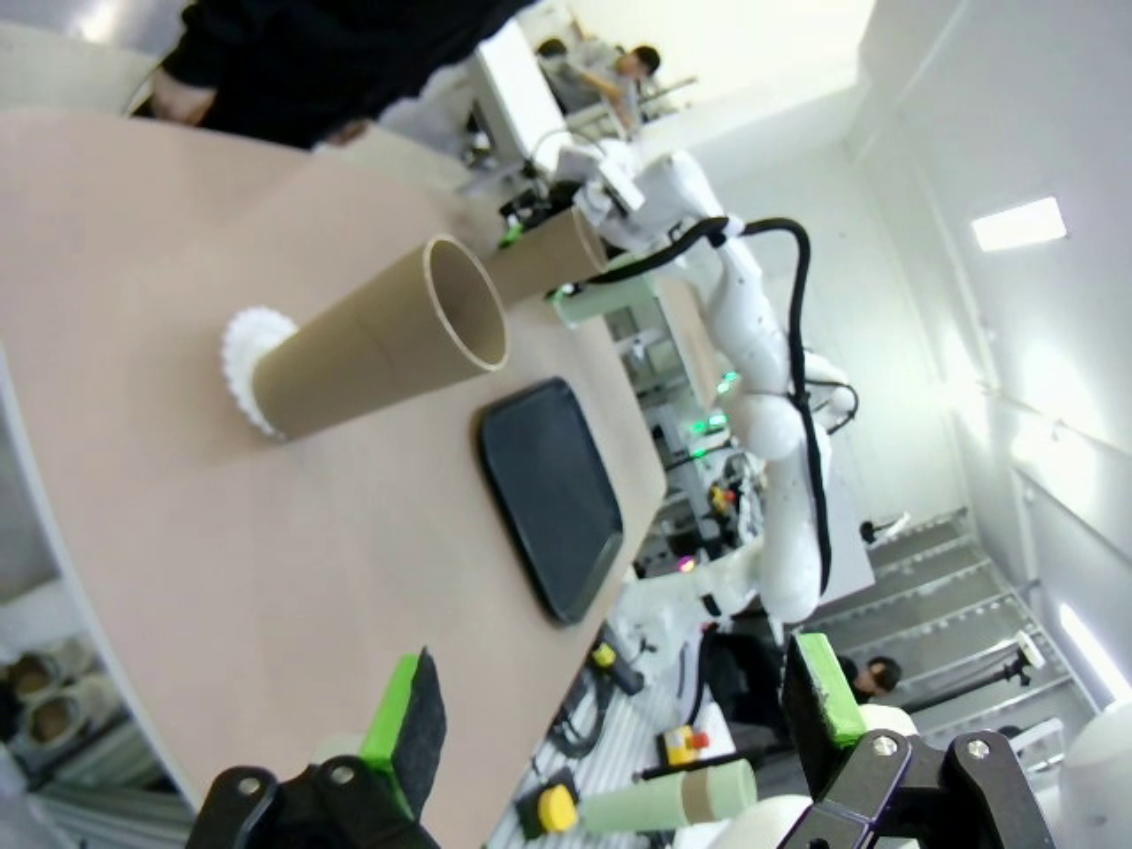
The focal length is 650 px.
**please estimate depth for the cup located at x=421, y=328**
Roughly 337 millimetres from the viewpoint.

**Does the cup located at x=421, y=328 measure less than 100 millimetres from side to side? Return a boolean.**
True

